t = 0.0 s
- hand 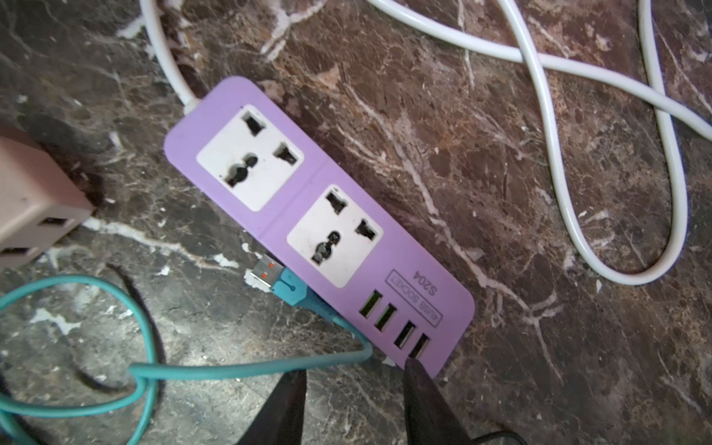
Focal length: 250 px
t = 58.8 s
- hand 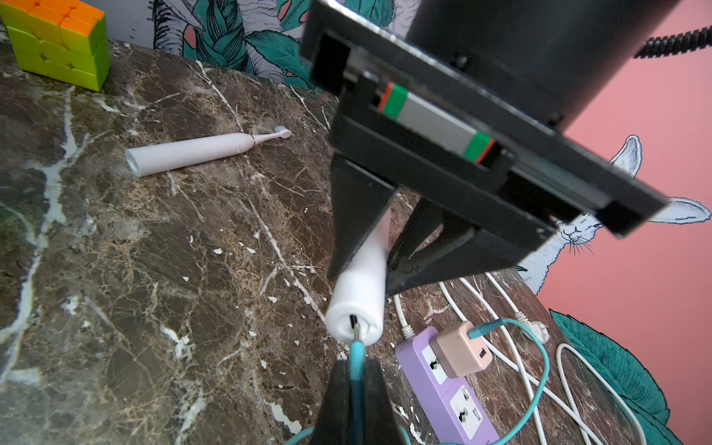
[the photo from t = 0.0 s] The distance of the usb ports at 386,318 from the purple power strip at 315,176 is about 71 millimetres.
